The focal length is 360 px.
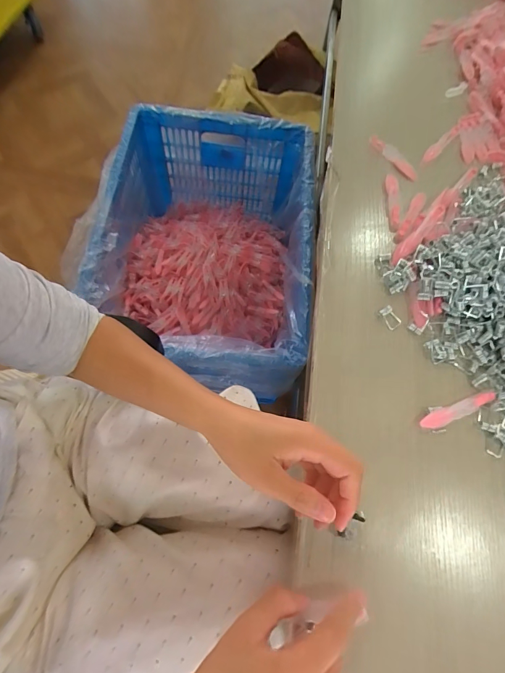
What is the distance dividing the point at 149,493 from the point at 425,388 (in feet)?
0.989

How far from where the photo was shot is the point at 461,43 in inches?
21.96

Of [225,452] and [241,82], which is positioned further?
[241,82]

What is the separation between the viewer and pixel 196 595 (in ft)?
1.047

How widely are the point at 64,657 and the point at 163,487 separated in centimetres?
16.1

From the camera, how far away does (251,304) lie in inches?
36.27

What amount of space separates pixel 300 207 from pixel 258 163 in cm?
28.6

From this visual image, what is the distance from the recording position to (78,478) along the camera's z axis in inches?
16.84

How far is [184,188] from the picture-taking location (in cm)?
120.9

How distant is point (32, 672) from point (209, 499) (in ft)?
0.719

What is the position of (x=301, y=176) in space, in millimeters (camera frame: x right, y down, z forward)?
(123, -401, 917)

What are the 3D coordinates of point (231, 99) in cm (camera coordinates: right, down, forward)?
(-8.3, -92.8, 142.9)

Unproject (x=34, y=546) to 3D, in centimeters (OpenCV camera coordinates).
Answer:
(-20.8, 20.1, 34.8)

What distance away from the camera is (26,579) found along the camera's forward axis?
0.350 metres

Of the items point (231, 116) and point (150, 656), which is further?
point (231, 116)

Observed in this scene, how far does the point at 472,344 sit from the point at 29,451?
474mm

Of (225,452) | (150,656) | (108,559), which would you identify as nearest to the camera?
(225,452)

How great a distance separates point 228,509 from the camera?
357mm

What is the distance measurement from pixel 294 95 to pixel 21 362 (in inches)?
56.55

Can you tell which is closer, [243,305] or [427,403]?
[427,403]

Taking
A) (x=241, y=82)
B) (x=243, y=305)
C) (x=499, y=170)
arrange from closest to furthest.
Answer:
(x=499, y=170)
(x=243, y=305)
(x=241, y=82)

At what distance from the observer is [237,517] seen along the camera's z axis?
35.8cm

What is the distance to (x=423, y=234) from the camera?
15.84 inches
